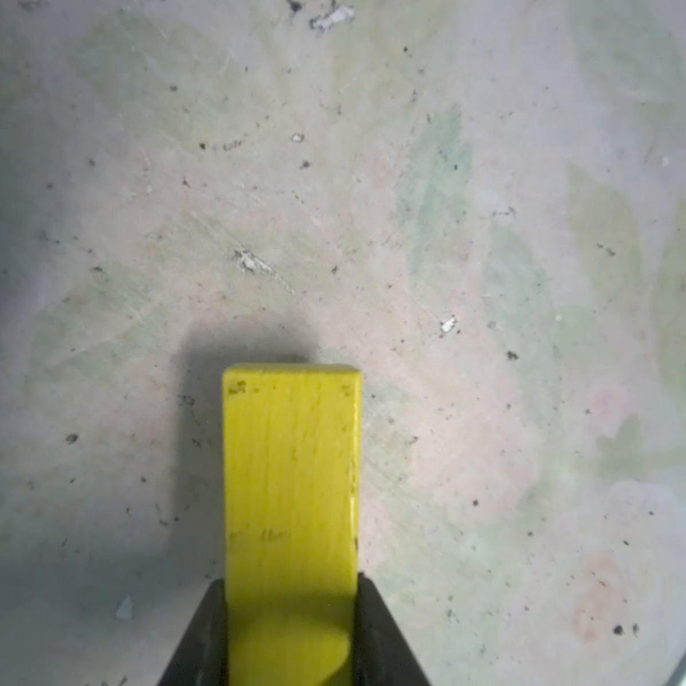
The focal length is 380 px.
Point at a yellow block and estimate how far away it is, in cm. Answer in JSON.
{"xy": [308, 608], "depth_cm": 7.5}
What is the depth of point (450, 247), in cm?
10.4
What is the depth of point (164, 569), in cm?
9.8
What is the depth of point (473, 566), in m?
0.12
